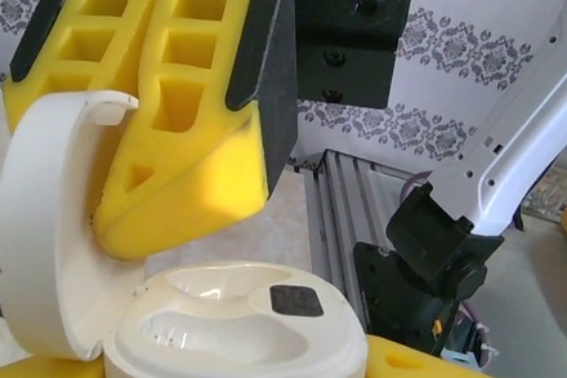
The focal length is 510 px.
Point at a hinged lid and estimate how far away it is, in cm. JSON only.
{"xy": [48, 236], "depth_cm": 6.4}
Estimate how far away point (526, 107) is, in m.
0.381
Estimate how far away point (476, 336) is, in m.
0.529
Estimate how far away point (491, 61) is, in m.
0.690
